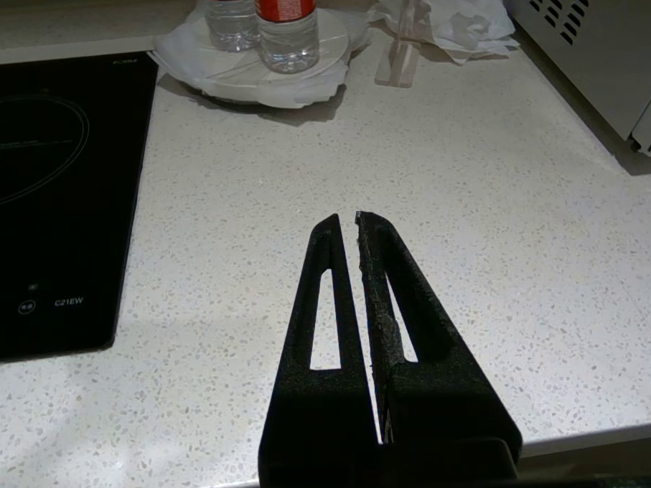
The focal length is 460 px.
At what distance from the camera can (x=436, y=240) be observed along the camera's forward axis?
397mm

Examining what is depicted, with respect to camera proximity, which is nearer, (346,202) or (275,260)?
(275,260)

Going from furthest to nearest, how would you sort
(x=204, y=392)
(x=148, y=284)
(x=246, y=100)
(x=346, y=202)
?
1. (x=246, y=100)
2. (x=346, y=202)
3. (x=148, y=284)
4. (x=204, y=392)

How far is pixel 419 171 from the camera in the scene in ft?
1.486

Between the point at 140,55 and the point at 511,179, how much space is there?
0.474 m

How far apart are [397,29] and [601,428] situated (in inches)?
20.18

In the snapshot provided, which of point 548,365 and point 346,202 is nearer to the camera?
point 548,365

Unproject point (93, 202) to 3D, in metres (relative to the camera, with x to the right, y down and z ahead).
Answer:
(-0.214, -0.039, 0.421)

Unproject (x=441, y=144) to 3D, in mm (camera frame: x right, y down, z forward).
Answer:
(119, -103, 478)

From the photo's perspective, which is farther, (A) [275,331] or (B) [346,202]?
(B) [346,202]

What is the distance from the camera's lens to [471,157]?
1.527 feet

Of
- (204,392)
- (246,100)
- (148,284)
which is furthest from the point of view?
(246,100)

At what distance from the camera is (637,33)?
1.355 ft

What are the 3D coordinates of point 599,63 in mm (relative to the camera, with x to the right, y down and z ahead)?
(273, -180, 462)

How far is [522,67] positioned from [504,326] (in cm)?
37.2

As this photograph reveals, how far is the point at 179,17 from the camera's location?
0.618 m

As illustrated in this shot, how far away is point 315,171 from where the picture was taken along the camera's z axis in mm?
453

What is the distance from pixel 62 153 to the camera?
0.464 metres

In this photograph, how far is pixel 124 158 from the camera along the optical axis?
46.1cm

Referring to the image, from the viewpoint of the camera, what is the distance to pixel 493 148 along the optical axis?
0.473 metres

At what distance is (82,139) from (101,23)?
230 millimetres

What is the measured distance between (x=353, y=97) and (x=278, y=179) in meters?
0.157

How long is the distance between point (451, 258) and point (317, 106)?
0.796 ft
